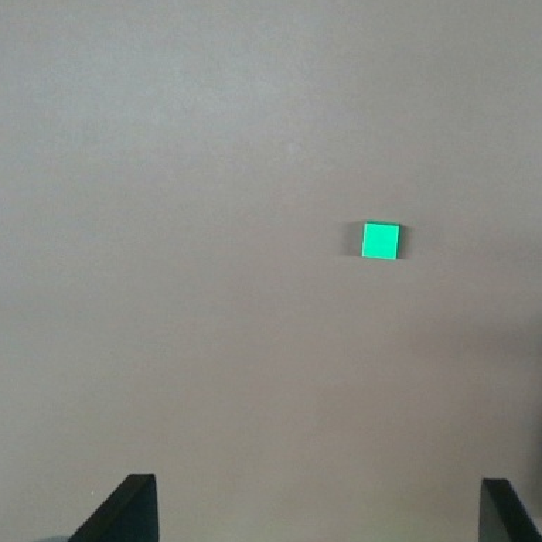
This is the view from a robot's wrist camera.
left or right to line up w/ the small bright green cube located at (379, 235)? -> Right.
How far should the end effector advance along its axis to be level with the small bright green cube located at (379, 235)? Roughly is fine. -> 41 centimetres.
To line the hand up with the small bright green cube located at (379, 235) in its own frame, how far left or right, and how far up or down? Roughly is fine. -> Right 4 centimetres, then up 10 centimetres.
